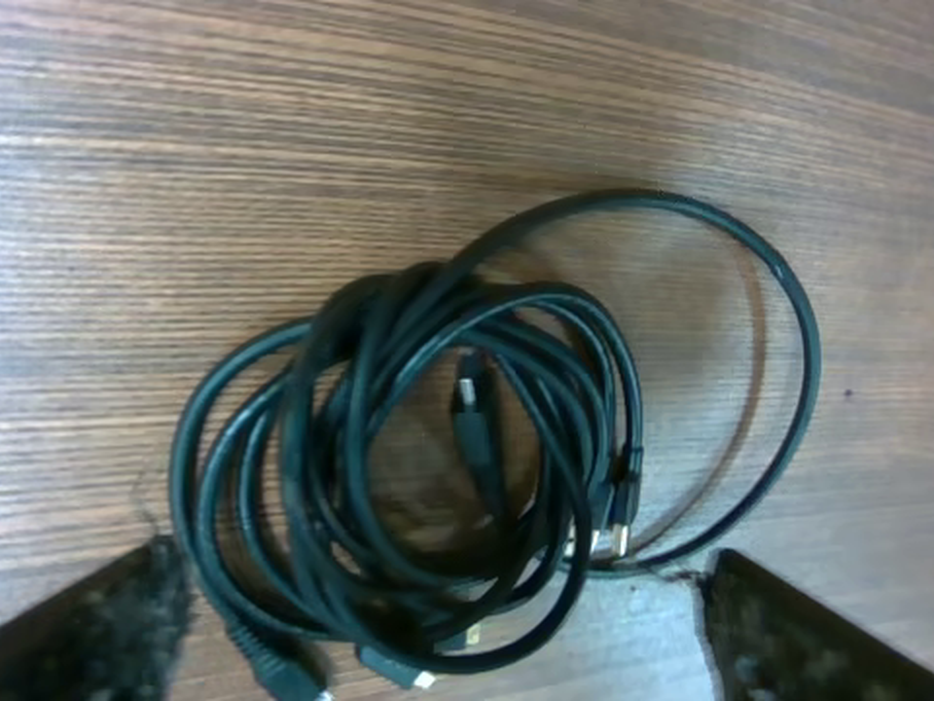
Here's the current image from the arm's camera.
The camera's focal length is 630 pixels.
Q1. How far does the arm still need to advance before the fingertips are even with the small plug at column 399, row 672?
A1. 5.7 centimetres

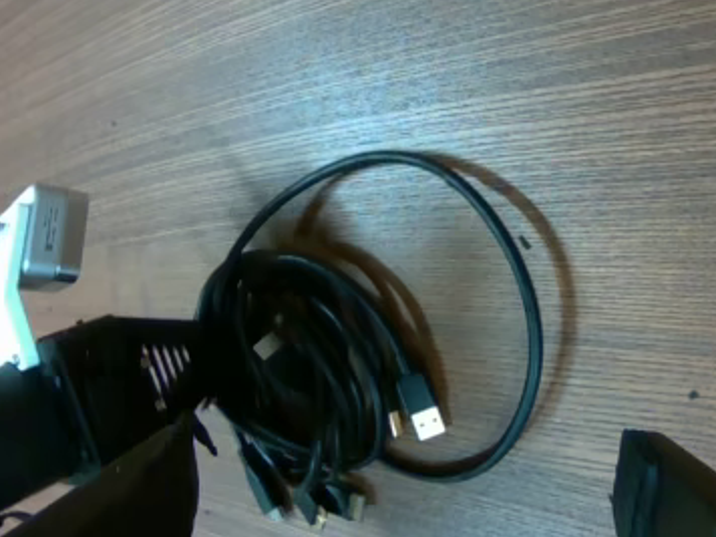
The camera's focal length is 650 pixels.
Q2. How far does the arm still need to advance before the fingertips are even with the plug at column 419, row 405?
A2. 15.6 centimetres

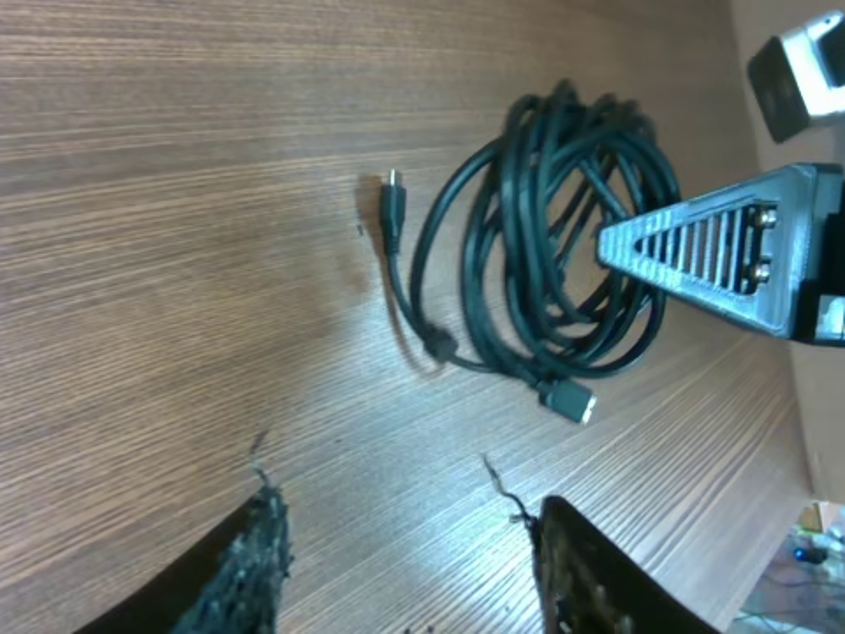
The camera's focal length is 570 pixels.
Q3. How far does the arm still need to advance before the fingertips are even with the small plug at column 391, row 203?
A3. 27.6 centimetres

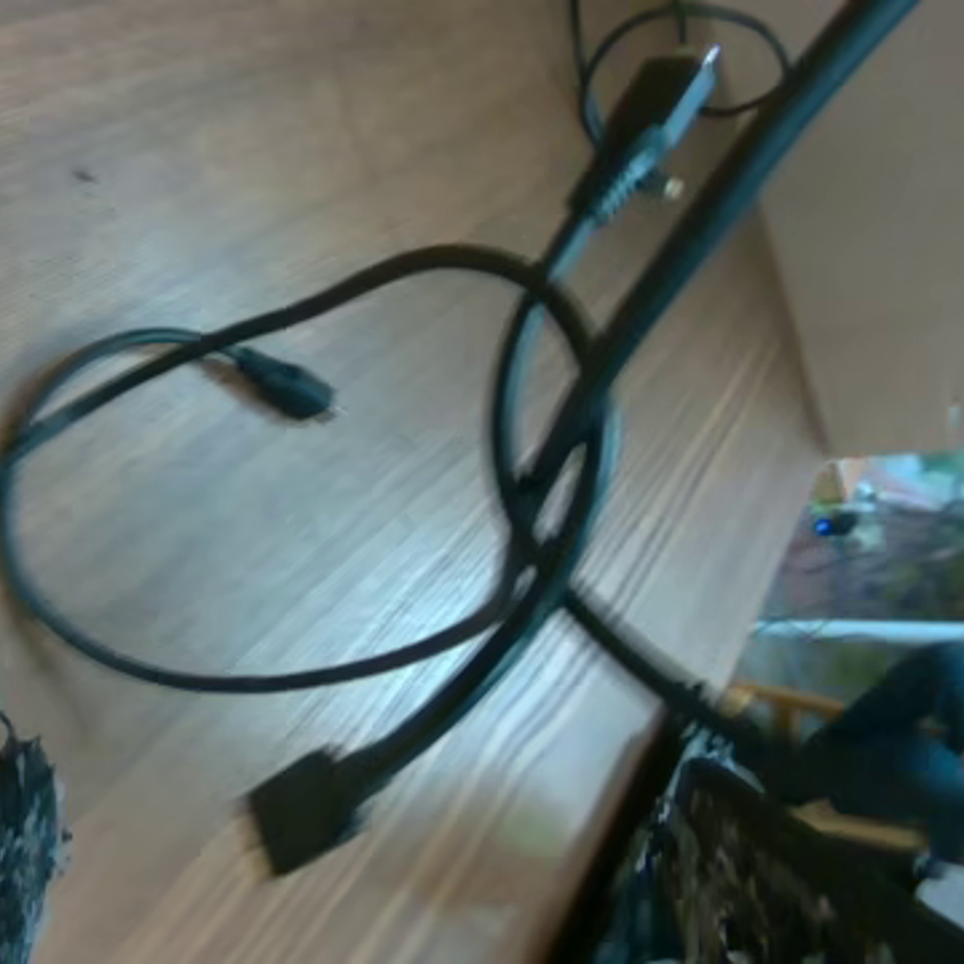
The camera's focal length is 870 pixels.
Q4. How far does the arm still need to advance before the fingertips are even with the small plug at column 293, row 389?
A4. 26.3 centimetres

